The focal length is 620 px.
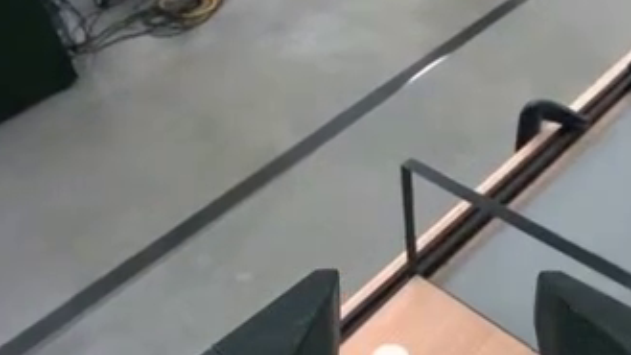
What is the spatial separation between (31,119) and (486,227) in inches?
89.80

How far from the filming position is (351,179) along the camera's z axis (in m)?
1.941

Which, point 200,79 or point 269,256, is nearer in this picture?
point 269,256

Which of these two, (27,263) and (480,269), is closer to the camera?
(480,269)

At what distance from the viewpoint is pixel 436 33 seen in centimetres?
245.6

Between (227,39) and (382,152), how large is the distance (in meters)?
1.059

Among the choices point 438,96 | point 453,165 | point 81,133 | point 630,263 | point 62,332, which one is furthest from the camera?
point 81,133

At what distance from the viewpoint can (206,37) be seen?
109.02 inches

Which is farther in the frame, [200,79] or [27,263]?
[200,79]

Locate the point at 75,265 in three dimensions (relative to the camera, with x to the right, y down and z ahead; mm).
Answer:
(-695, 260, 1896)

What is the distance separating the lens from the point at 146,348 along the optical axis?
5.339ft

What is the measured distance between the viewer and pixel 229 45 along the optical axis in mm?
2682

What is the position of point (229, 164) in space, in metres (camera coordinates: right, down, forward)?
(-0.281, -0.043, 2.114)

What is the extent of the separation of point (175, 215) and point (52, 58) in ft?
3.254

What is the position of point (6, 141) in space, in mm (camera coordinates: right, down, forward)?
(-1138, -134, 2438)

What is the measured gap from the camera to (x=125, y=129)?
2.362m

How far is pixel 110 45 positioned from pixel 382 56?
1.243 m

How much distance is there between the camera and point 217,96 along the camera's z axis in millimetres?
2419

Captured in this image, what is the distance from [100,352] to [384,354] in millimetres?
1388

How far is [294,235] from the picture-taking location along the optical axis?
1.817 metres

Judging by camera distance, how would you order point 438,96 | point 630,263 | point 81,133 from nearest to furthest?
point 630,263 < point 438,96 < point 81,133

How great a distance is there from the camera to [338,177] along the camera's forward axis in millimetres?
1961

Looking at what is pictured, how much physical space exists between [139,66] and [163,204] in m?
0.893
